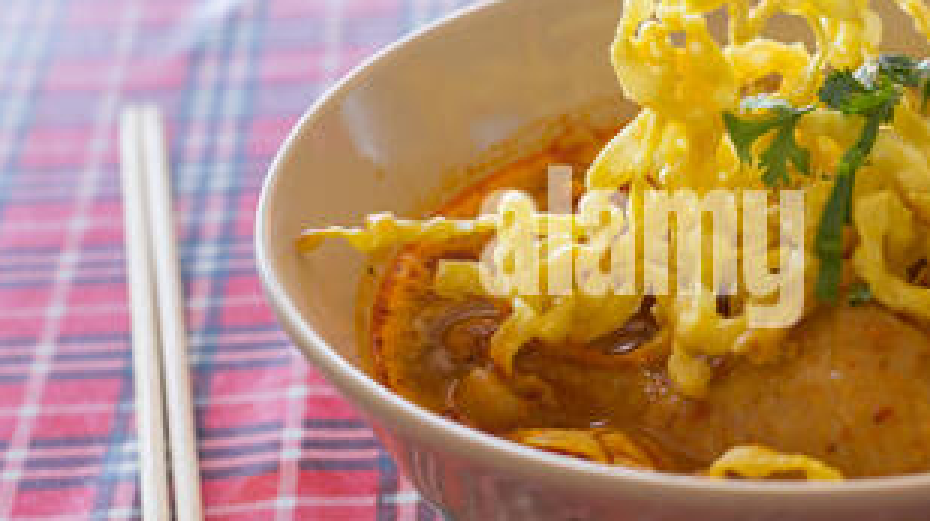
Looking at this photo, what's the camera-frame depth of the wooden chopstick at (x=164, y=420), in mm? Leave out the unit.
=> 440
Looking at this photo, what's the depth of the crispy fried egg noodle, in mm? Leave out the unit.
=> 383
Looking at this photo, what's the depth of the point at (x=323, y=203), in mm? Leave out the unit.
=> 415
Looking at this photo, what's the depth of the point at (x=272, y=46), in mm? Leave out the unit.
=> 574
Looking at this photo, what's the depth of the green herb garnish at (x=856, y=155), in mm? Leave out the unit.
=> 379
